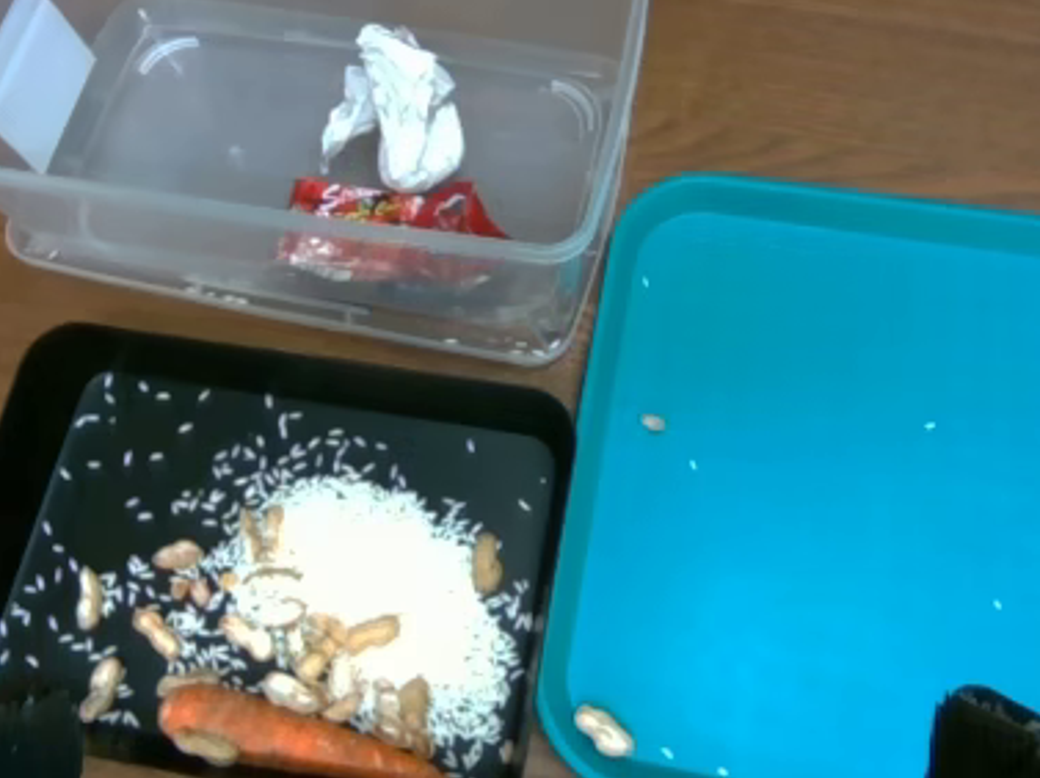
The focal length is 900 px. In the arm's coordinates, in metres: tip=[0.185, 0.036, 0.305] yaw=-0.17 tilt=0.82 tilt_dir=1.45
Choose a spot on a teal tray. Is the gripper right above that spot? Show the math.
Teal tray: pixel (1011, 473)
Where the gripper would land: (542, 741)
Offset right in the picture ≈ 0.217 m
Offset up in the picture ≈ 0.117 m
Picture right, in the arm's axes = (cos(yaw), sin(yaw)) = (cos(-0.17), sin(-0.17)) = (0.986, -0.169)
Picture up, in the arm's axes = (-sin(yaw), cos(yaw)) = (0.169, 0.986)
Move = offset right × picture right + offset up × picture up = 0.217 × (0.986, -0.169) + 0.117 × (0.169, 0.986) = (0.234, 0.079) m
Target = tip + move = (0.185, 0.036) + (0.234, 0.079) = (0.419, 0.115) m
Length of the move = √(0.234² + 0.079²) = 0.247 m
Lined up (within 0.02 m)? 0.247 ≥ 0.02, so no
